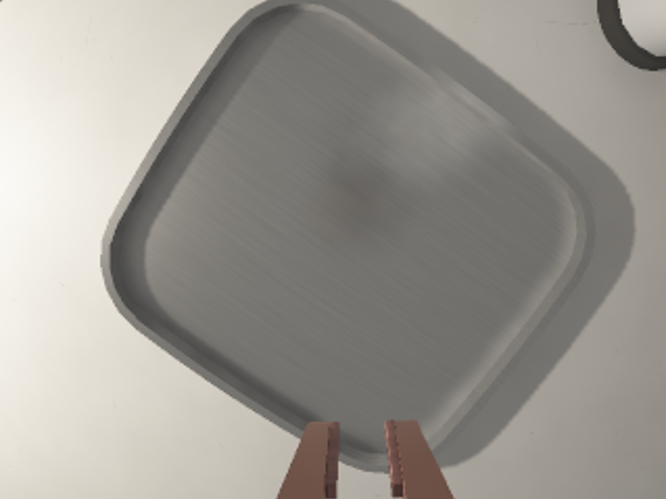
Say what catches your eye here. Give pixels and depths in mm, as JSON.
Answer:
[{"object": "tray", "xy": [343, 232], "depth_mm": 344}]

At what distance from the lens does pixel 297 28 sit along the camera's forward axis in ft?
1.045

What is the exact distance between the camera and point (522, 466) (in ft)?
1.245

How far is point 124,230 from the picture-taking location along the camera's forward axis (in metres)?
0.353

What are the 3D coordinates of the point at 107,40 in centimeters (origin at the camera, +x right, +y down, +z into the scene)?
(-17.5, -15.3, 32.9)

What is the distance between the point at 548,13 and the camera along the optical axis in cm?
30.9

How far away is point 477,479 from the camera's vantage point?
0.383 metres

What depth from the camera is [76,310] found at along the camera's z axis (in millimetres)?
371

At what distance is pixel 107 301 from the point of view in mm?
368

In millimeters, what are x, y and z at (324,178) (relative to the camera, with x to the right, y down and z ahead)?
(-6, -48, 338)

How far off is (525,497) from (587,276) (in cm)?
20.9

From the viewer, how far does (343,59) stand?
0.321 metres
